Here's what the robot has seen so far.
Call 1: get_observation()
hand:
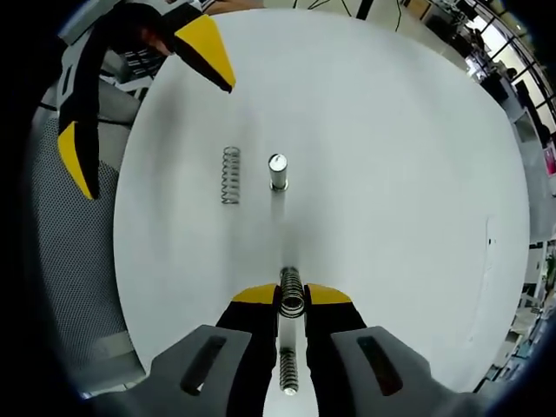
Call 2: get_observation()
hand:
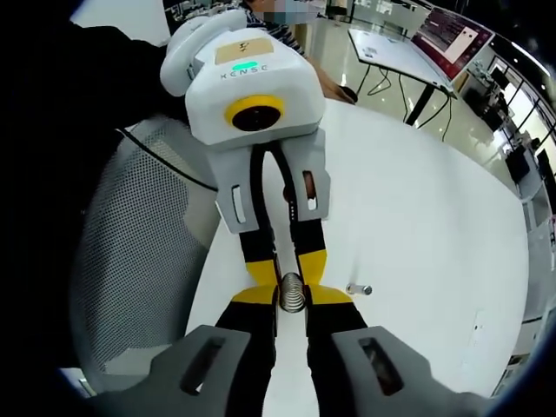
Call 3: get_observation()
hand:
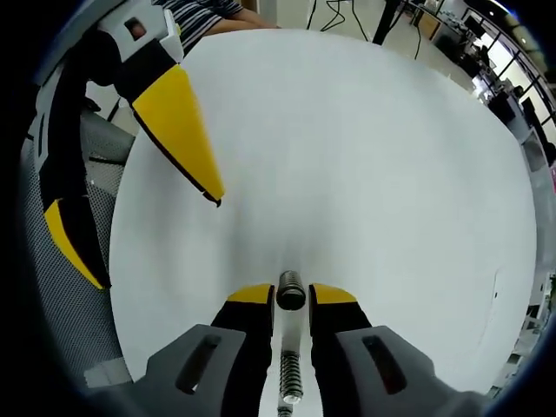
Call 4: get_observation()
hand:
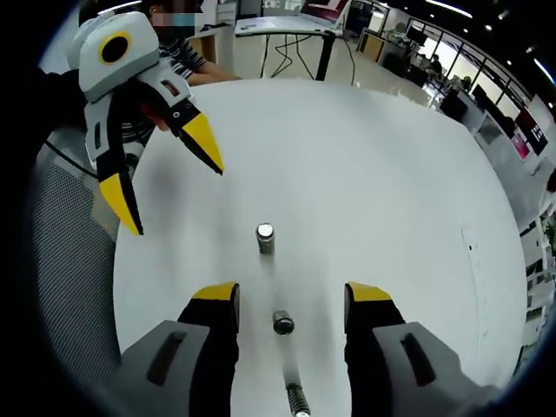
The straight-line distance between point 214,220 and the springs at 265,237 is ninety millimetres.
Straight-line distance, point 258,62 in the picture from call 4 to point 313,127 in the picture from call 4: two thousand three hundred seventy-three millimetres.
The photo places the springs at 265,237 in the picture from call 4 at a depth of one hundred fifty millimetres.
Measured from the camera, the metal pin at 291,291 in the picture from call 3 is ninety-nine millimetres away.
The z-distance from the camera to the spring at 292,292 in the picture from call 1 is one hundred nine millimetres.
